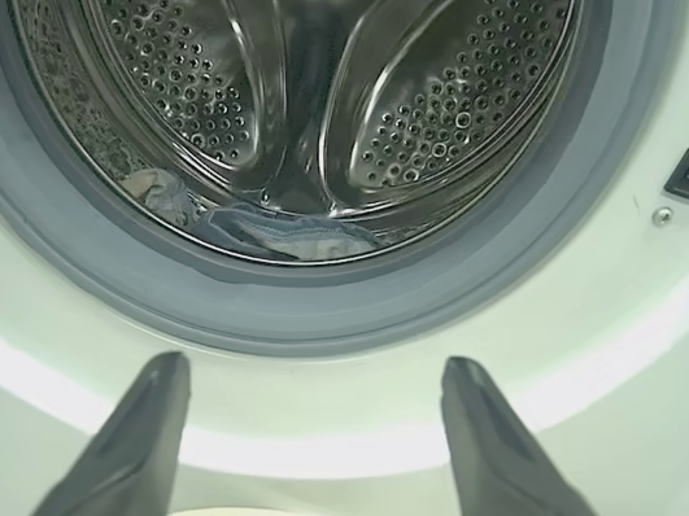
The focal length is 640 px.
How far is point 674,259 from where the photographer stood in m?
0.311

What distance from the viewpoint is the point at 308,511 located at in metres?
0.394

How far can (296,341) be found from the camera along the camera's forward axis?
353 millimetres

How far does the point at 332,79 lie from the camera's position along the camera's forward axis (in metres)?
0.612

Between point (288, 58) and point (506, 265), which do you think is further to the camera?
point (288, 58)

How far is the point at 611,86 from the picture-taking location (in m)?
0.276

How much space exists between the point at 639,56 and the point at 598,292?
11.6 centimetres

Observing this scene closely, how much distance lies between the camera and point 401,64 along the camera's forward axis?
59.3 centimetres

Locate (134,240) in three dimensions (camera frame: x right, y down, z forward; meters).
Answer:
(-0.117, -0.009, 0.355)

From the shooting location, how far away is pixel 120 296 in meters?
0.343

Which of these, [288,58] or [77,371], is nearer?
[77,371]

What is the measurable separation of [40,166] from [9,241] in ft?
0.141

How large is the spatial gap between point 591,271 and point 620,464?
0.404 feet

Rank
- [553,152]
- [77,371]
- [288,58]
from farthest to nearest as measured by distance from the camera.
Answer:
[288,58]
[77,371]
[553,152]

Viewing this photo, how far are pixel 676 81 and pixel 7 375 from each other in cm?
37.5

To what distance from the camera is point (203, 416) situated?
15.07 inches

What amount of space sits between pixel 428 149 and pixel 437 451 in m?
0.338

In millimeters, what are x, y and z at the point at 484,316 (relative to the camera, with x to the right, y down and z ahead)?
(75, 32, 341)

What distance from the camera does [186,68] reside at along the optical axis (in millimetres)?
631

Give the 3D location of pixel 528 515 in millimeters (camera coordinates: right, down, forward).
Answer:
(22, 31, 75)

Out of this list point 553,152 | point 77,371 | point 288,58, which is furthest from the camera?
point 288,58

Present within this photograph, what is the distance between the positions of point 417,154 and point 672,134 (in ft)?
1.164
